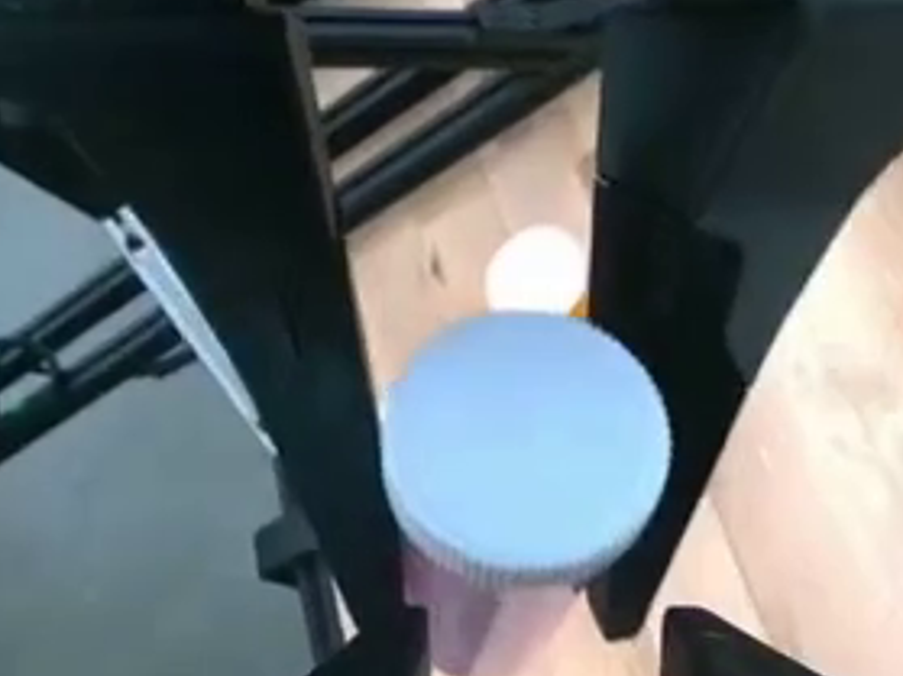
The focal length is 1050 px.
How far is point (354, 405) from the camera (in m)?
0.104
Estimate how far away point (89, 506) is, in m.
2.003
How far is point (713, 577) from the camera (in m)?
0.438
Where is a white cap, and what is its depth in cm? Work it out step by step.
Location: (525, 447)
Edge pixels: (383, 449), (668, 449)
Apparent size = 668 - 383 = 285 px
Actual size: about 2.6 cm
Depth = focal length * actual size / apparent size = 1050 * 2.6 / 285 = 9.6 cm
